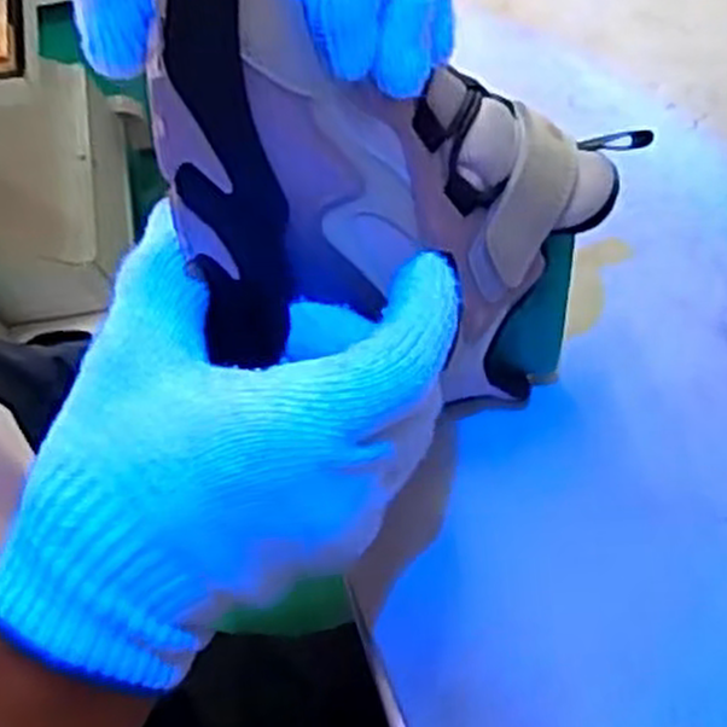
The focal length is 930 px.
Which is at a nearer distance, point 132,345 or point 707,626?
point 132,345

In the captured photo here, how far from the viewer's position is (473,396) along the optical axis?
1.291 feet

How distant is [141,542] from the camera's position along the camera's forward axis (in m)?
0.276

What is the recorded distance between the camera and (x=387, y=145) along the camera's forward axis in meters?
0.302

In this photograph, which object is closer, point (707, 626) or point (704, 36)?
point (707, 626)

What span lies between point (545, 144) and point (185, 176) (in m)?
0.122

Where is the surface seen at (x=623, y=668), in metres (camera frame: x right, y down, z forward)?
(0.099, 0.116, 0.336)

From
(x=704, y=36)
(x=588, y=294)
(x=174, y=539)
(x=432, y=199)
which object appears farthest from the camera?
(x=704, y=36)

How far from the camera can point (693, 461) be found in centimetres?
37.3

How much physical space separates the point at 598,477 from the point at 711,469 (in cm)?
4.7

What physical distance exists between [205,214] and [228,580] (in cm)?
10.8

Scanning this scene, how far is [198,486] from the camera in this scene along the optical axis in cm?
26.7

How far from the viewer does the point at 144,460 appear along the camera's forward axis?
0.274 m

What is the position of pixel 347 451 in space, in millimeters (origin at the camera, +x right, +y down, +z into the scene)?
(-4, 26, 269)

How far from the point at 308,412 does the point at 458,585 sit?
0.129m

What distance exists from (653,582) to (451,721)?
3.81 inches

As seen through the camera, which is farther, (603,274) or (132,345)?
(603,274)

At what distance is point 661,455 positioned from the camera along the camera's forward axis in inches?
14.81

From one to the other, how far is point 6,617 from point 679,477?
0.251 meters

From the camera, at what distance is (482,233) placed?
1.083ft

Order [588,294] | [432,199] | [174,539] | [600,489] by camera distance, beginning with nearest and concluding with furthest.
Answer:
1. [174,539]
2. [432,199]
3. [600,489]
4. [588,294]

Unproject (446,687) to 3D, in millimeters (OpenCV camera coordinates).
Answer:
(31, 122, 337)

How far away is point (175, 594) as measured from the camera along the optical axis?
0.285 m
